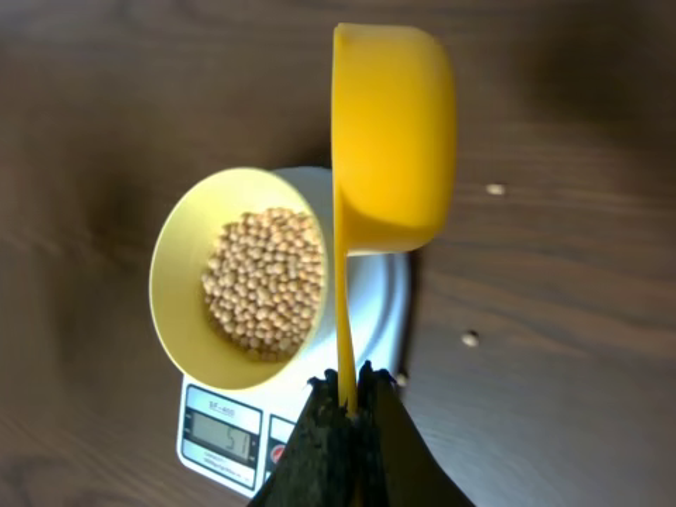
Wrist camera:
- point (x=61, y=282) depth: 43.9 centimeters
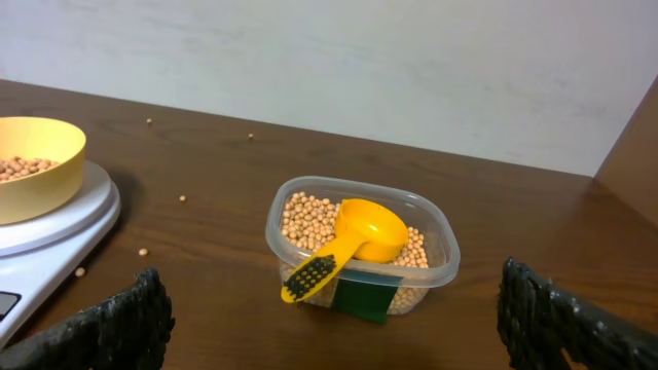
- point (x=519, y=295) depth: 8.6 centimeters
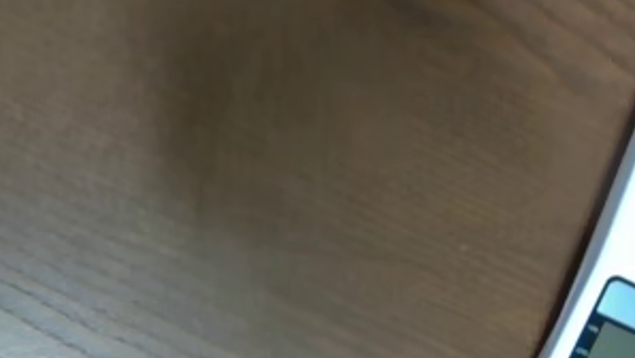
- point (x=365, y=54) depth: 29.0 centimeters
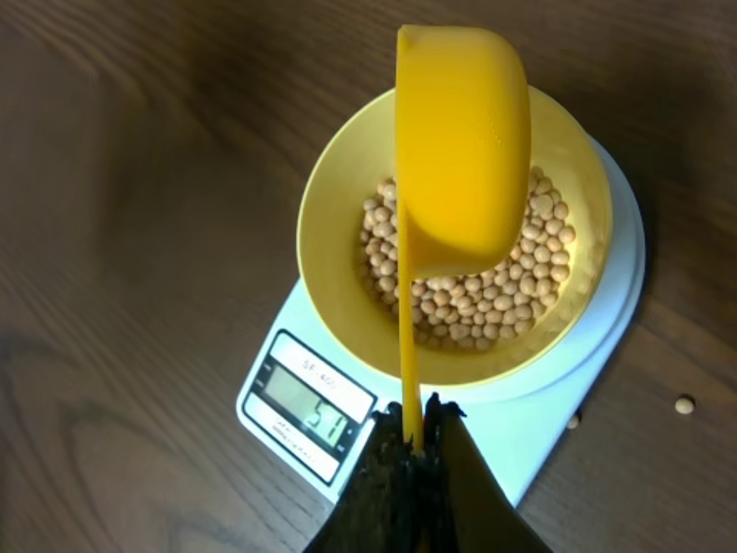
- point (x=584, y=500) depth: 22.1 centimeters
